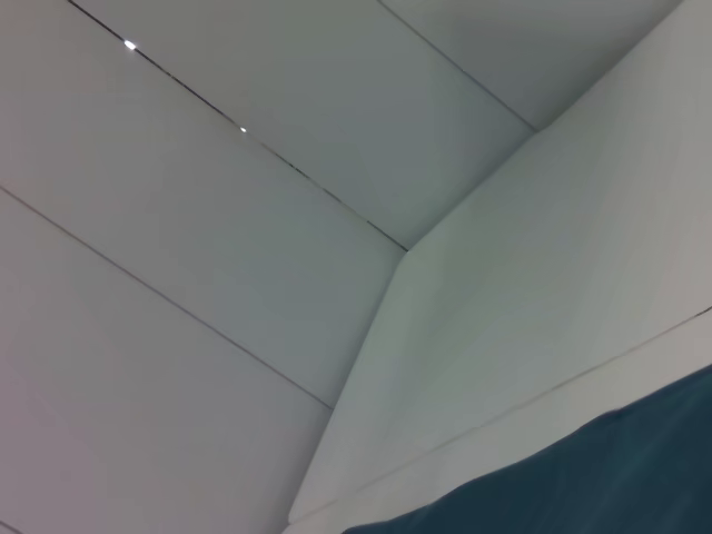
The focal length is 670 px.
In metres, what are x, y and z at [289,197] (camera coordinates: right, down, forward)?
(-0.137, -0.138, 1.273)

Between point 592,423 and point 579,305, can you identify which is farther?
point 579,305

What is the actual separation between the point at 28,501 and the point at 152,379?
8.88 inches

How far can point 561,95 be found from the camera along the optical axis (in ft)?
3.374

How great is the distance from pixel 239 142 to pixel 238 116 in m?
0.050

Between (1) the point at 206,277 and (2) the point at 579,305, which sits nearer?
(2) the point at 579,305

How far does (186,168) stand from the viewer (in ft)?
3.902

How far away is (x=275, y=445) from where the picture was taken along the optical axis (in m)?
1.054

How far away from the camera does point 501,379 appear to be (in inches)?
25.75

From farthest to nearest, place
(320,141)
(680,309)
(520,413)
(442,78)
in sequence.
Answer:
(320,141) > (442,78) > (520,413) > (680,309)

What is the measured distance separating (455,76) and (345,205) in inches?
14.22

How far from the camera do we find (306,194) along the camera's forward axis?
129.6cm

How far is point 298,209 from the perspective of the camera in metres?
1.273

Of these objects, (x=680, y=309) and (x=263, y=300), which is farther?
(x=263, y=300)

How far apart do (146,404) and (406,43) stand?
67.0 cm

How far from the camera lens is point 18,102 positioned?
1.088 m

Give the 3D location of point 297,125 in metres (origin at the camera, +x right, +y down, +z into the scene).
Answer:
(-0.117, -0.262, 1.217)

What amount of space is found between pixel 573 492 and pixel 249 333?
2.431 feet

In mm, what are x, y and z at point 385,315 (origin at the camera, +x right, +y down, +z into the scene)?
(42, 82, 1208)

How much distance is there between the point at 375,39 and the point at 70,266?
0.584 meters

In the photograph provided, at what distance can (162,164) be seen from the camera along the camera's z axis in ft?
3.841

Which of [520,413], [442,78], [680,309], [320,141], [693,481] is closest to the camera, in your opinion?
[693,481]

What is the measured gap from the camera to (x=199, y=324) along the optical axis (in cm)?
108.7
